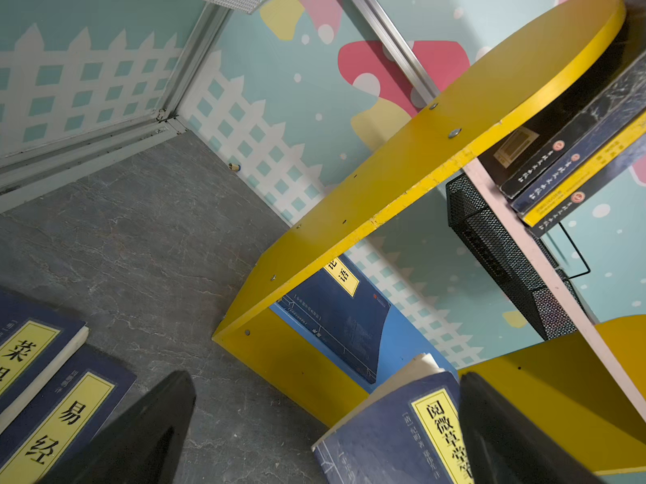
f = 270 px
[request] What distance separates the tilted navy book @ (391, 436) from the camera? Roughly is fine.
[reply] 0.23 metres
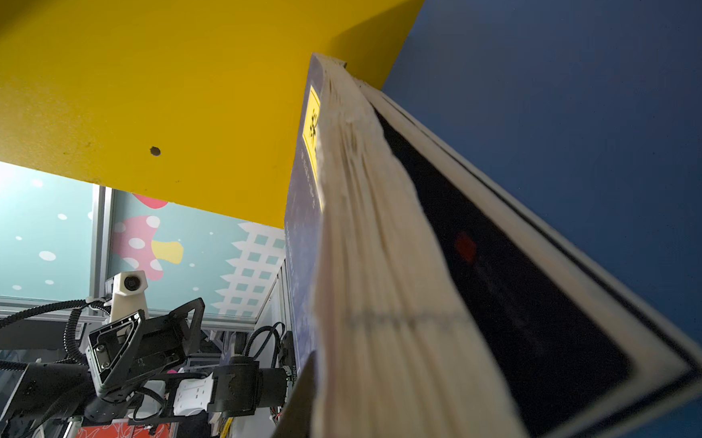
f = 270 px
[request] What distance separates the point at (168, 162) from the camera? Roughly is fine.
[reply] 0.18 metres
